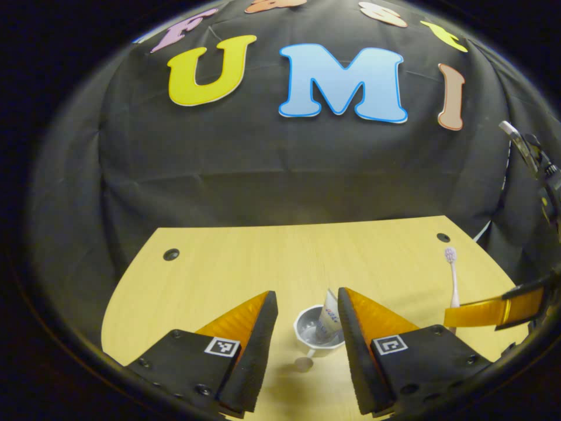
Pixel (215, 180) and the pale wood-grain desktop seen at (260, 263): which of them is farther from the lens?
pixel (215, 180)
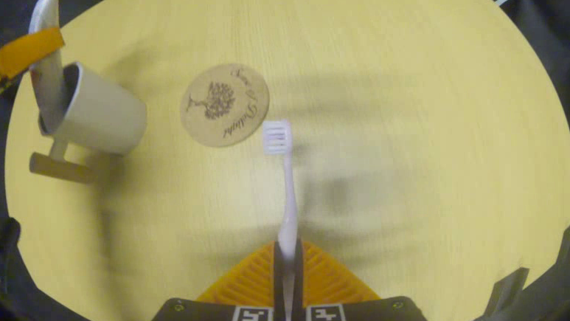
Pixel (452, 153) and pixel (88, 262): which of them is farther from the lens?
pixel (88, 262)
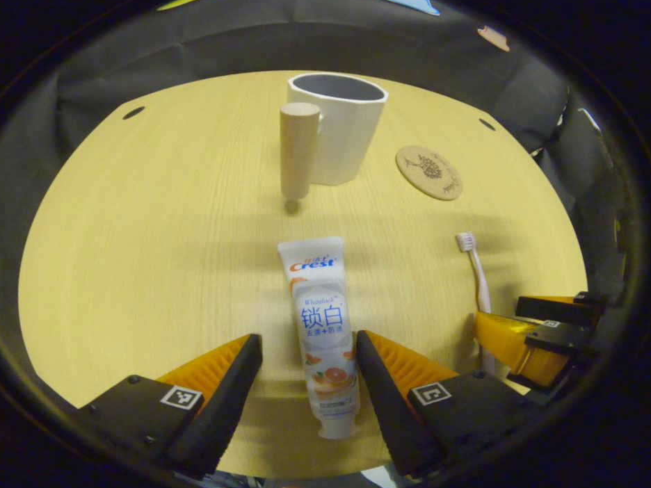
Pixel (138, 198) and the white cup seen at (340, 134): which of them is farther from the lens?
pixel (138, 198)
